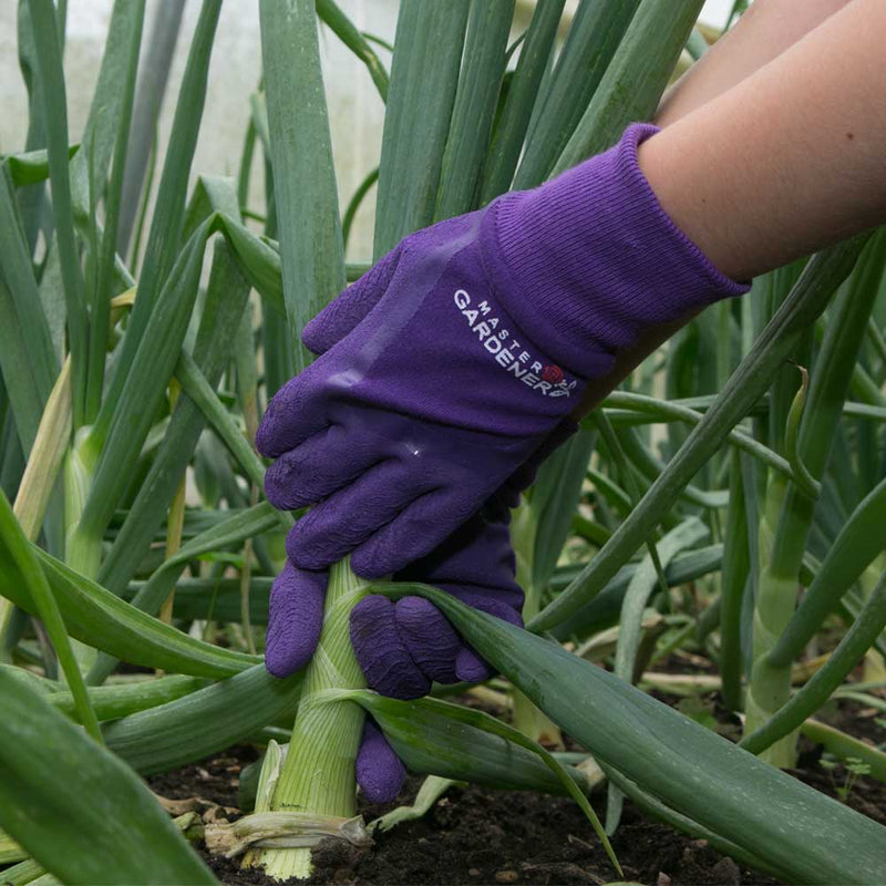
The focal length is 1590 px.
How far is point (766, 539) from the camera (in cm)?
85.9
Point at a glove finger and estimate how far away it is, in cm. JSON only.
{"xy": [353, 514], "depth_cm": 67.5}
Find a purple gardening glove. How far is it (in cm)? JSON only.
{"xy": [470, 358], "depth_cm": 65.0}
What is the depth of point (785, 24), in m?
0.718
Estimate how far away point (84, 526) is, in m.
0.821
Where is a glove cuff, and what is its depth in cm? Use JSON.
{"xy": [595, 259], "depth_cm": 62.6}
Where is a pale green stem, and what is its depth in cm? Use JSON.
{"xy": [322, 731], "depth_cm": 68.7}
